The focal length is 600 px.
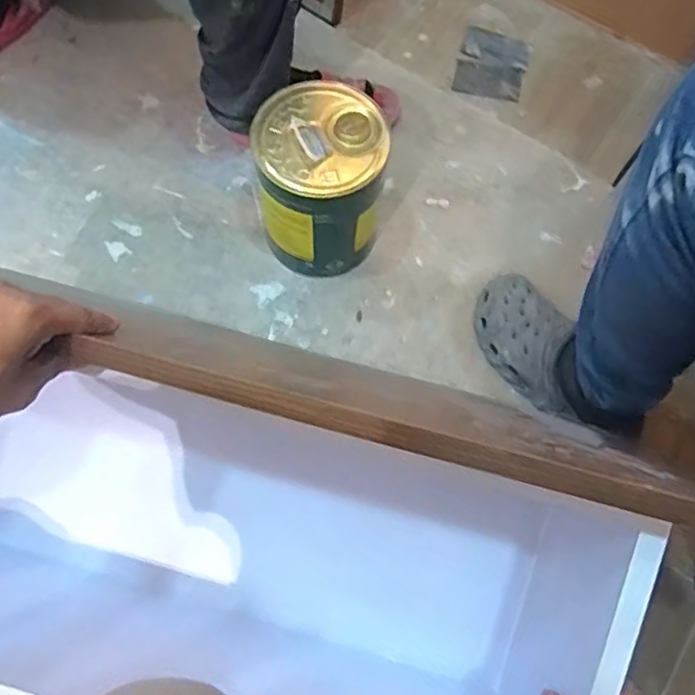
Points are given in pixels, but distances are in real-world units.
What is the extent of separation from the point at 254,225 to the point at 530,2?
64.6 cm

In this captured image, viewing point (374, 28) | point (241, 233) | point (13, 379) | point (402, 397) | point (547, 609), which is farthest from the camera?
point (374, 28)

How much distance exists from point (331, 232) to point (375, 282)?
0.098m

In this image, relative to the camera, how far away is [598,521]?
611 millimetres

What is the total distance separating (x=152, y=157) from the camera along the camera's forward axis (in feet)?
3.125

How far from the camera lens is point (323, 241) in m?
0.829

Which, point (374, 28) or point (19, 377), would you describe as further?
point (374, 28)

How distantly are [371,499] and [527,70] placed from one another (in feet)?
2.506

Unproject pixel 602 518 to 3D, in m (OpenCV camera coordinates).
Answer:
(0.258, 0.172, 0.608)

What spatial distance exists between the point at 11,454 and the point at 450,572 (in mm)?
525

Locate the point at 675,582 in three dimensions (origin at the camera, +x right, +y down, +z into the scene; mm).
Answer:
(382, 273, 700)

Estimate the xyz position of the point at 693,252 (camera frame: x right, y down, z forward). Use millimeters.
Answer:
(238, -65, 412)

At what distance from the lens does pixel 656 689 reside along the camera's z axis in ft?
2.263

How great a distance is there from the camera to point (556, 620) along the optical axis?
2.049 feet

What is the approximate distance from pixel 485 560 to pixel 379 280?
1.314 feet

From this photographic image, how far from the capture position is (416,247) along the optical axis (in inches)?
34.98

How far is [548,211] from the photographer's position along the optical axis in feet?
3.014

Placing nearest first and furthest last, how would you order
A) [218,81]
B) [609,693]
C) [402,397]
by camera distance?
[609,693]
[402,397]
[218,81]

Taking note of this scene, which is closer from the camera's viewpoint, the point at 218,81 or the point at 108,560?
the point at 108,560

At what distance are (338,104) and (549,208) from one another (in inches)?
15.36

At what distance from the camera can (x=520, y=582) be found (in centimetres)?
65.2

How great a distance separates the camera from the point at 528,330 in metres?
0.788

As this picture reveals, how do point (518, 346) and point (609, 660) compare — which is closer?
point (609, 660)
